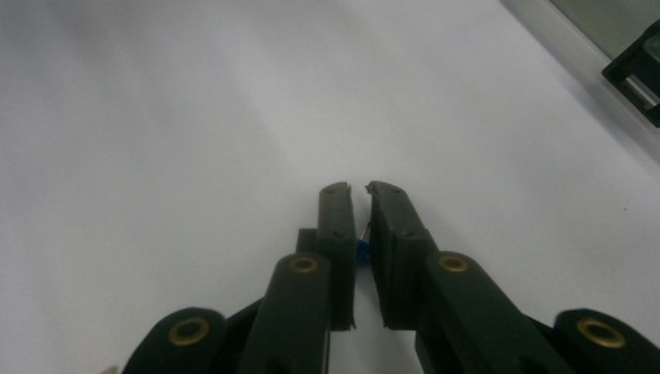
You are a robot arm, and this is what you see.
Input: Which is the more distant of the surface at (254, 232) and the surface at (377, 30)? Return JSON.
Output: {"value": "surface at (377, 30)"}
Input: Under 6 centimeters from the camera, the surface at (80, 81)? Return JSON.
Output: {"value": false}
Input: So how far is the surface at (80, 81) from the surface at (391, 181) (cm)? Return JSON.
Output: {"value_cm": 13.2}
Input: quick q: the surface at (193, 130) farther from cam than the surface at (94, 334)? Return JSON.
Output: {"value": true}
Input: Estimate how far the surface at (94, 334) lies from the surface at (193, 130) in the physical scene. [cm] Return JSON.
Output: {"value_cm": 7.6}
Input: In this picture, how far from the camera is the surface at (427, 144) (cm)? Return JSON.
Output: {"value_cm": 12.2}
